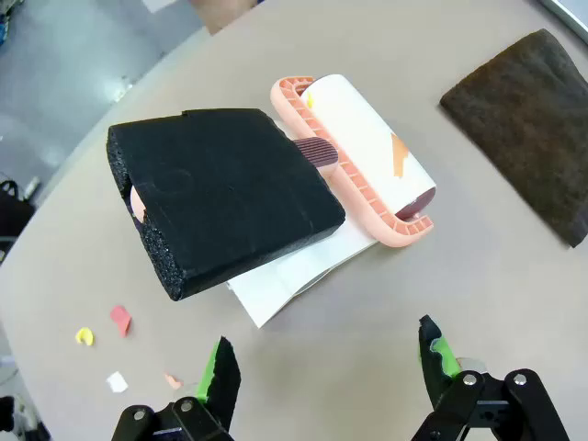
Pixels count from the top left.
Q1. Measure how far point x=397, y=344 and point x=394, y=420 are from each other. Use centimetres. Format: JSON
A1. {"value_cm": 5.9}

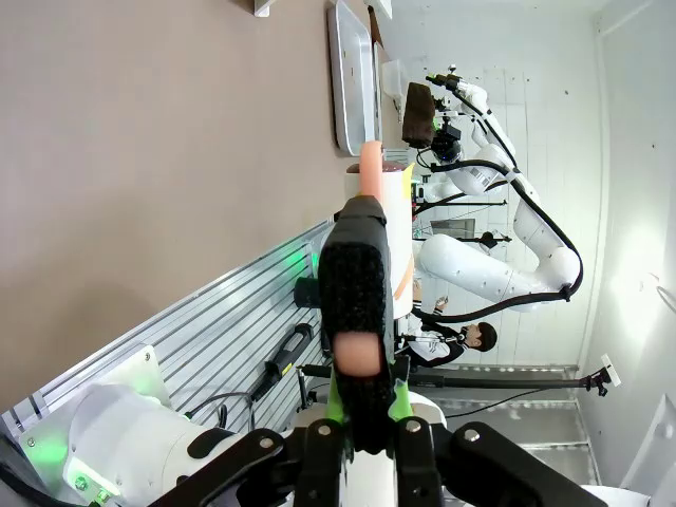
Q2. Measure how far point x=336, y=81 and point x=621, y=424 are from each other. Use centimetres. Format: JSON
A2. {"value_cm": 369.6}

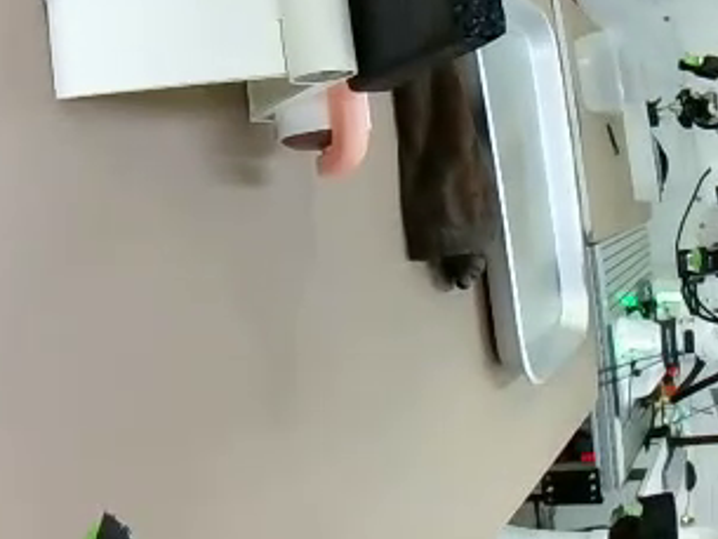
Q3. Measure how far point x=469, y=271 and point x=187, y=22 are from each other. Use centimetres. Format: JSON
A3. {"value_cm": 35.1}

